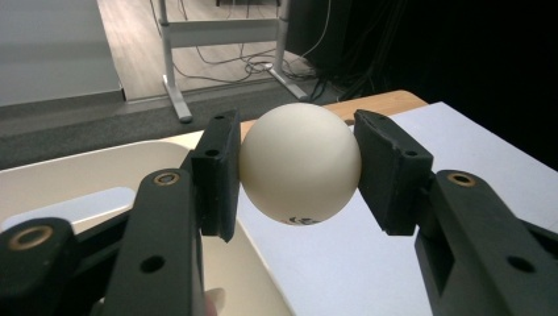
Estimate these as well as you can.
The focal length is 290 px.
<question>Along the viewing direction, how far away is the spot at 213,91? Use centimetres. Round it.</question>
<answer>Approx. 193 cm.</answer>
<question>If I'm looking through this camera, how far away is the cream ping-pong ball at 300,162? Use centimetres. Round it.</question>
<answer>Approx. 10 cm.</answer>
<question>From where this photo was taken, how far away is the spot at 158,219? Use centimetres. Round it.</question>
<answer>Approx. 6 cm.</answer>
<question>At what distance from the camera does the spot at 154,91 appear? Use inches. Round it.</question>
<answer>Approx. 72 in.</answer>
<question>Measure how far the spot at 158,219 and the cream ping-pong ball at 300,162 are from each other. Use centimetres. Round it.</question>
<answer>Approx. 5 cm.</answer>
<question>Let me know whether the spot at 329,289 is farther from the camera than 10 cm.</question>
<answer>Yes.</answer>
